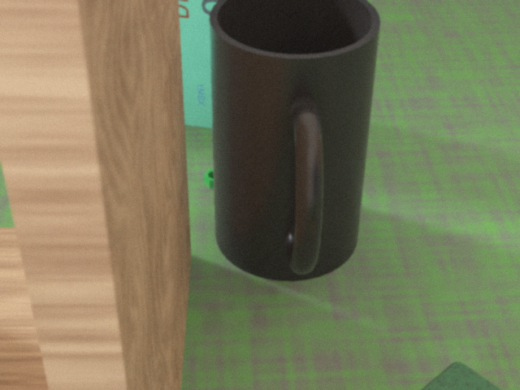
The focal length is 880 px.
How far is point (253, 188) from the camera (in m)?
0.357
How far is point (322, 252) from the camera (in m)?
0.377
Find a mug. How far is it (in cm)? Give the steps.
Location: (266, 132)
Edge pixels: (213, 140), (367, 140)
Apparent size = 367 − 213 = 154 px
Physical size ≈ 6.4 cm
Depth = focal length × physical size / apparent size = 880 × 6.4 / 154 = 36.6 cm
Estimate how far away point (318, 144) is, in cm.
30.9
